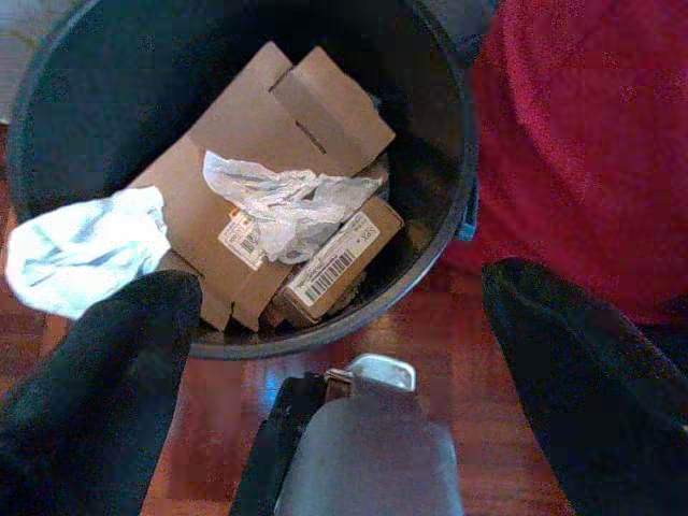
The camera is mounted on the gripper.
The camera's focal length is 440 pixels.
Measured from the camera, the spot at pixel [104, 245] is 0.297 meters away.
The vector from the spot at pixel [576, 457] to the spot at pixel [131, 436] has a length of 0.072 meters.
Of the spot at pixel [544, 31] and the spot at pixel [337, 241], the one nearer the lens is the spot at pixel [544, 31].
